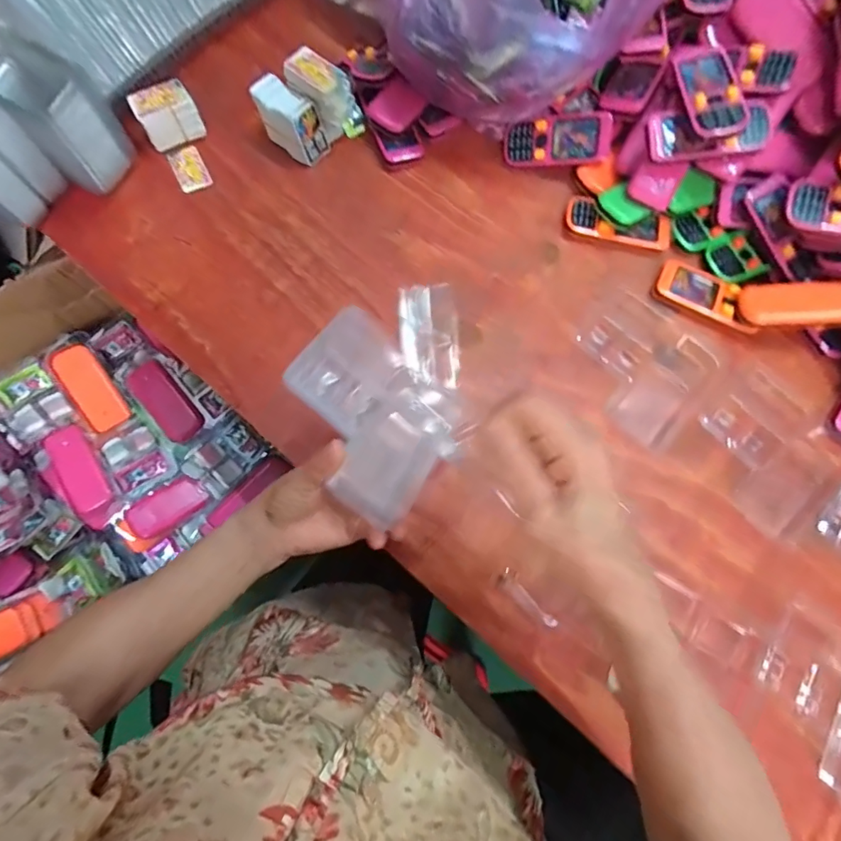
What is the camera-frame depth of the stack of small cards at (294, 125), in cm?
47.2
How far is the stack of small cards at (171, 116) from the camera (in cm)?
47.3
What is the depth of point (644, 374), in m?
0.43
